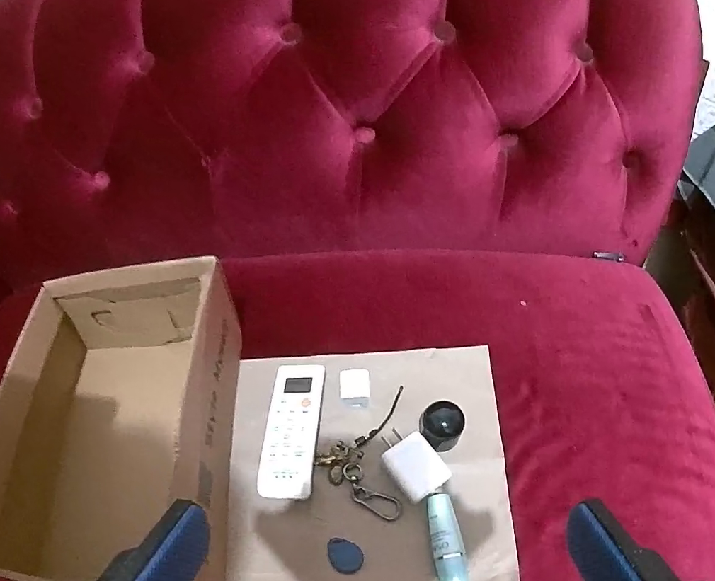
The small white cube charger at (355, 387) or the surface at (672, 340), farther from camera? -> surface at (672, 340)
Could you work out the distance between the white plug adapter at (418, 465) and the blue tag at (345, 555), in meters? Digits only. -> 0.098
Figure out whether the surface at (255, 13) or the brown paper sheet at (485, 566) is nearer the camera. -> brown paper sheet at (485, 566)
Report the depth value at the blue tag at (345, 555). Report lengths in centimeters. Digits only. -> 30.4
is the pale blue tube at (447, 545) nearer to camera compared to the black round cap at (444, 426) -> Yes
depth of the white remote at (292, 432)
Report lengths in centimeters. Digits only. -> 36.6
